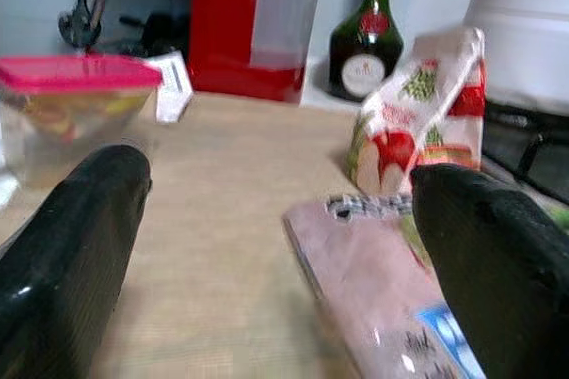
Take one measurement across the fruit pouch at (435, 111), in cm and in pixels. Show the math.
Real size ≈ 8.0 cm
Endpoints: (361, 109), (483, 113)
Size in the image = √((483 − 361)² + (113 − 109)²) = 122 px
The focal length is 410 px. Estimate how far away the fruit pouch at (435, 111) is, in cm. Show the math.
Distance = focal length × real size ÷ size in the image = 410 × 8.0 ÷ 122 = 26.9 cm
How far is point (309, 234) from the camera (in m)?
0.21
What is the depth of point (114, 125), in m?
0.25
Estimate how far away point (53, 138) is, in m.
0.23
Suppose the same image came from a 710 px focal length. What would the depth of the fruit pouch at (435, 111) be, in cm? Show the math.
Distance = focal length × real size ÷ size in the image = 710 × 8.0 ÷ 122 = 46.6 cm
